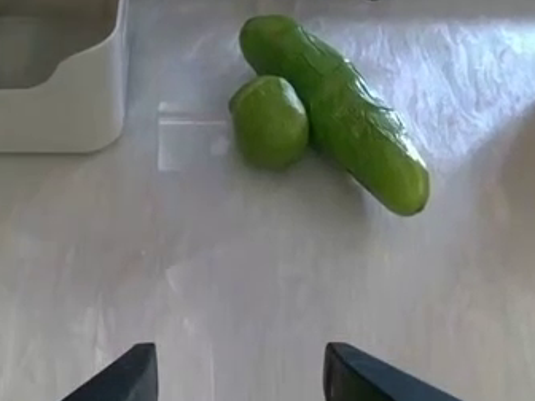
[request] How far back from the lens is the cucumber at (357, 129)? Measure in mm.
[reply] 289
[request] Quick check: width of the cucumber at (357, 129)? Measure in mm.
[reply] 42
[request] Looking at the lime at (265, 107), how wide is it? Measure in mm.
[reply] 42
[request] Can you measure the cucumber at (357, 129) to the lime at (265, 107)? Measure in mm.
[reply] 53
